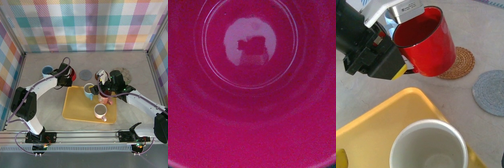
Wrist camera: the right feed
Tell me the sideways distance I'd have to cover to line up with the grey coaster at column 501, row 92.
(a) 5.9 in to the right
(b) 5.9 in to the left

(a)

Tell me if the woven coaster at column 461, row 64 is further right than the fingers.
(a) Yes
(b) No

(a)

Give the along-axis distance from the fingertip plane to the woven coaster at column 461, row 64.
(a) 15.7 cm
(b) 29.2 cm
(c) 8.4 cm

(b)

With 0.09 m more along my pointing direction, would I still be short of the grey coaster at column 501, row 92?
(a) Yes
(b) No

(a)

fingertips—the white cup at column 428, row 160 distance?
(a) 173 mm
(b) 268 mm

(a)

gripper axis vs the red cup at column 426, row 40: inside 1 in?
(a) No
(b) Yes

(a)

